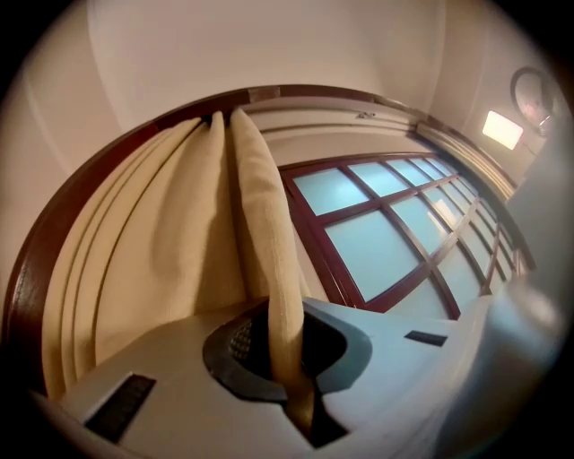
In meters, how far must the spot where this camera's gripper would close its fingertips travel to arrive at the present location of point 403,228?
0.474

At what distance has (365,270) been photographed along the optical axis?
30.9 centimetres

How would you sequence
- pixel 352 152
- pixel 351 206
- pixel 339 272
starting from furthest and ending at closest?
pixel 352 152
pixel 351 206
pixel 339 272

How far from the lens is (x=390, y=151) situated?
70.2cm

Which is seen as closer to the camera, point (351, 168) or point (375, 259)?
point (375, 259)

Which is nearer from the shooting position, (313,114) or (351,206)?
(351,206)

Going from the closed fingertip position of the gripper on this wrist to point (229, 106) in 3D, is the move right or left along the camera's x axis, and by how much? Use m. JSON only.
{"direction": "left", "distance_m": 0.212}

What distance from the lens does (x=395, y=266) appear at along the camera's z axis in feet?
1.000

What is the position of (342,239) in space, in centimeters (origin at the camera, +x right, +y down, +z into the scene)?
(16.1, 4.1, 36.4)

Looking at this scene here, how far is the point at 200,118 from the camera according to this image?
365mm

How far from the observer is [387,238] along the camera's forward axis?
1.177ft

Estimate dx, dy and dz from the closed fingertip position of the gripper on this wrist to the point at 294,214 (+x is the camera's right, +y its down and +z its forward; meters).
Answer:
(0.021, -0.085, 0.299)

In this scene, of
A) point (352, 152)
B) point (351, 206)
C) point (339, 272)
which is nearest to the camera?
point (339, 272)

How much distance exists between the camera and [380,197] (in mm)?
457

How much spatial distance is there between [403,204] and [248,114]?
87.4cm

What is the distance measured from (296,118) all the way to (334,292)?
92.4 centimetres

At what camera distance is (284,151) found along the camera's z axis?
0.661m

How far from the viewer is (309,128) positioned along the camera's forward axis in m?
0.786

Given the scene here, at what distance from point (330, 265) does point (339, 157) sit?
0.560 m

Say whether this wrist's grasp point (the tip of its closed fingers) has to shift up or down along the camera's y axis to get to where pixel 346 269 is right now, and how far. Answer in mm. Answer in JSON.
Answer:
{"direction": "down", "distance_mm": 57}

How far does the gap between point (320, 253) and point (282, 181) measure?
1.032 ft

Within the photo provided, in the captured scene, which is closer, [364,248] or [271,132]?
[364,248]

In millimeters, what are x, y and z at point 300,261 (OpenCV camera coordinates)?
(38, 88, 320)

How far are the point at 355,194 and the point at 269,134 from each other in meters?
0.635

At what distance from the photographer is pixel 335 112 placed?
2.409 ft

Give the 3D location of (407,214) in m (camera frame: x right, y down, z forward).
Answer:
(0.462, -0.040, 0.407)

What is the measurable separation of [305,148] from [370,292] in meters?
0.719
